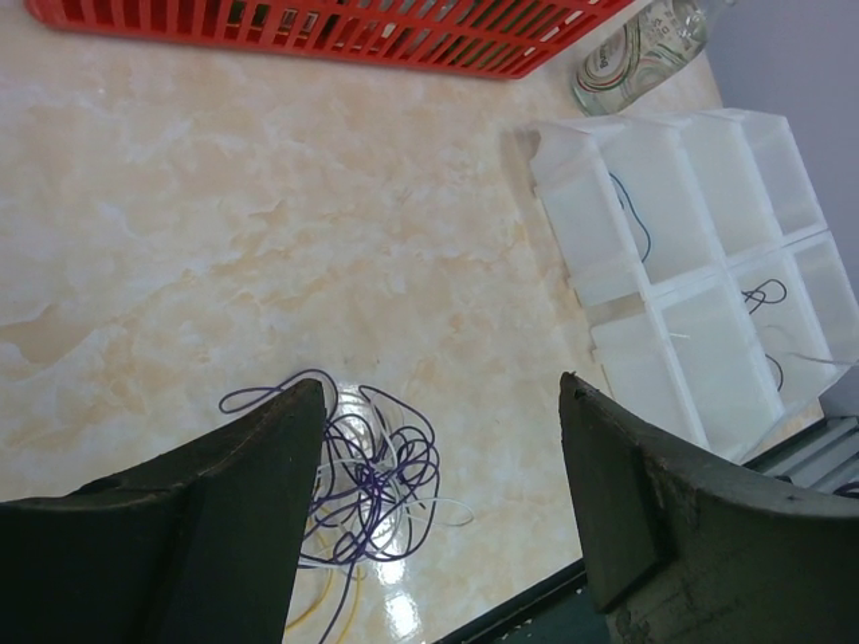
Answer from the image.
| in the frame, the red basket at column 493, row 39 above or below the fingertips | Above. |
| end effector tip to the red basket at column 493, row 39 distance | 14 in. |
